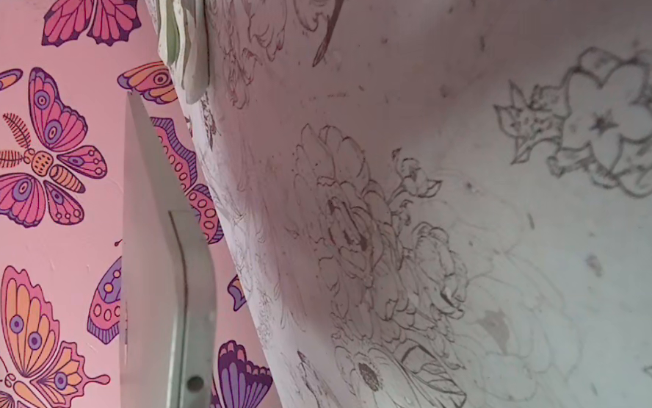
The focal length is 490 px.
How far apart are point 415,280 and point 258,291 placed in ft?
1.05

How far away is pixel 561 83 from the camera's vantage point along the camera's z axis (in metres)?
0.12

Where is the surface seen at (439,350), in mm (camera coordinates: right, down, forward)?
(39, 52, 206)

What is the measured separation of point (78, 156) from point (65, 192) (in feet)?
0.16

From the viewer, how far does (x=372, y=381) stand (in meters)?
0.28

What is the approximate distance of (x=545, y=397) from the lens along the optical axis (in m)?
0.16

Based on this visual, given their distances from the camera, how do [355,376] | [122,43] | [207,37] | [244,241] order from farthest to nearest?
1. [122,43]
2. [244,241]
3. [207,37]
4. [355,376]

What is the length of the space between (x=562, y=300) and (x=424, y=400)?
0.350 feet

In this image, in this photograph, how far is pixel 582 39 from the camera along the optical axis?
0.382 ft

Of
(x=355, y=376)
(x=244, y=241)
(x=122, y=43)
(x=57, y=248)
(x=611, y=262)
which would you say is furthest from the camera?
(x=122, y=43)

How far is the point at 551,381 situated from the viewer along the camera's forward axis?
156mm

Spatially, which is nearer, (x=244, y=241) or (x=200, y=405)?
(x=200, y=405)

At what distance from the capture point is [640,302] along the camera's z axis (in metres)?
0.12

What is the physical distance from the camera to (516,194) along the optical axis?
0.14 m

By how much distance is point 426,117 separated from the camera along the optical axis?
0.17 metres

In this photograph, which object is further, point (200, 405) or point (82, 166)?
point (82, 166)

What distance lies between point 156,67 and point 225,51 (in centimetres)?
39.1

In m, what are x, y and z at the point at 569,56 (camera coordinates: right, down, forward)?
(0.045, -0.027, 0.120)

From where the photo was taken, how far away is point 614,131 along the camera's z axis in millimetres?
117

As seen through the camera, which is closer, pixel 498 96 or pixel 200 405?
pixel 200 405

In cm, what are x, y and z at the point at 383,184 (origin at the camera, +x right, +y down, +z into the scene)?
(1.8, -0.6, 20.4)

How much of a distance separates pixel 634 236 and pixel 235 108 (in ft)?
0.94

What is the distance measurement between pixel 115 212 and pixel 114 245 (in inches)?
1.70
